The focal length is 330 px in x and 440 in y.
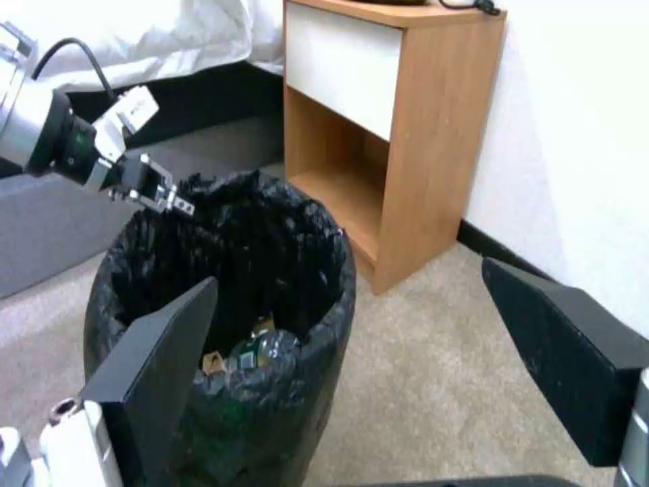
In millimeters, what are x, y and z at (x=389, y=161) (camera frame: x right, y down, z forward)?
(126, -113, 640)

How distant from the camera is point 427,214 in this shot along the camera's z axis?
774 millimetres

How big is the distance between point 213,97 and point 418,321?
650mm

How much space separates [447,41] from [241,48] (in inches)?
17.53

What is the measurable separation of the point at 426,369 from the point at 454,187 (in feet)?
1.141

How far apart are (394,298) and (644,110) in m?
0.511

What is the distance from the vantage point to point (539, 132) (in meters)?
0.704

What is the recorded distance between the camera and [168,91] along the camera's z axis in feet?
2.522

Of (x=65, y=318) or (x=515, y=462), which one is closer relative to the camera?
(x=515, y=462)

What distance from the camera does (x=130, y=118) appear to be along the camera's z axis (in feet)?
1.232

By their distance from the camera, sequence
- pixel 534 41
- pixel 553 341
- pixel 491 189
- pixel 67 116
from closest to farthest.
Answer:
pixel 553 341, pixel 67 116, pixel 534 41, pixel 491 189

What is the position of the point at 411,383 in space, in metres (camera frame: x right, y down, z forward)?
(0.162, 0.198, 0.611)

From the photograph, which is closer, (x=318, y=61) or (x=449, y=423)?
(x=449, y=423)

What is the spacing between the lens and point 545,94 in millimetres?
678

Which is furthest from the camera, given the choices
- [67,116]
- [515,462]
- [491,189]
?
[491,189]

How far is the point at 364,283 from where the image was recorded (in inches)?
31.21

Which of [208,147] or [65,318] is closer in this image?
[65,318]

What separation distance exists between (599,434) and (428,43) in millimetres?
589

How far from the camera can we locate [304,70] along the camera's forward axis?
0.775m

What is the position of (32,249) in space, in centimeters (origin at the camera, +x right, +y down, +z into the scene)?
(-62.1, 1.5, 70.5)

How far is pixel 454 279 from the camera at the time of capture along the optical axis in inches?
31.90

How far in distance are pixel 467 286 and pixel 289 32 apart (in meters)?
0.621

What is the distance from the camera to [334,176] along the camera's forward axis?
99.5cm
